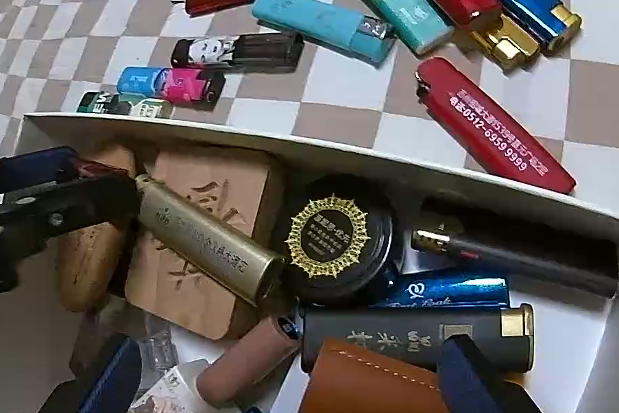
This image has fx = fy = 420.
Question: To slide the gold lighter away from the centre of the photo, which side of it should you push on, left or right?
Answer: right

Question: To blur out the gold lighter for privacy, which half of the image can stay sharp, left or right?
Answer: right

